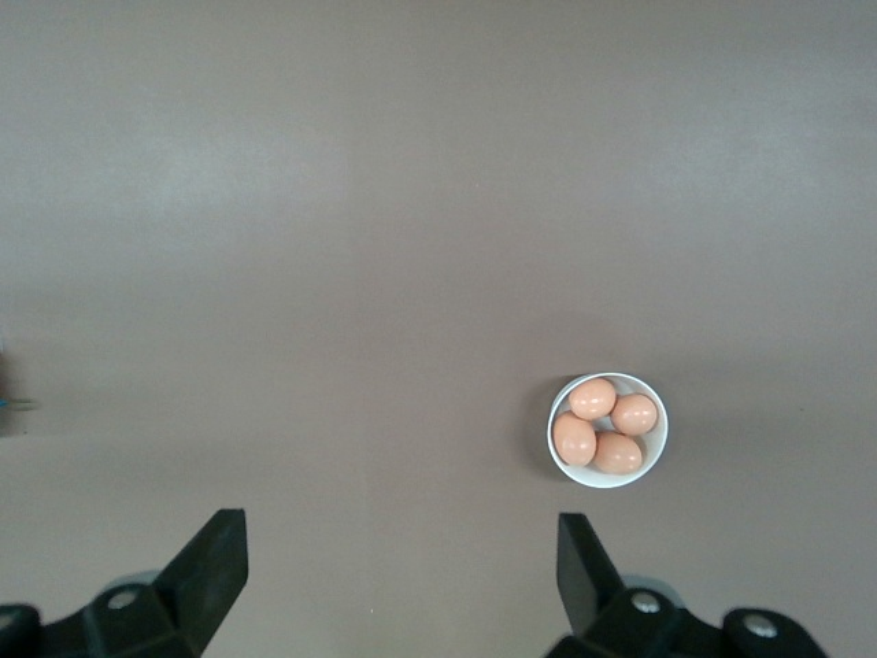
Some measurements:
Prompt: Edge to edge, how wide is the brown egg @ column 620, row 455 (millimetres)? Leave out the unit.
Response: 43

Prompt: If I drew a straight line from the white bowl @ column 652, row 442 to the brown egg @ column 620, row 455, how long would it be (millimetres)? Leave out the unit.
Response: 44

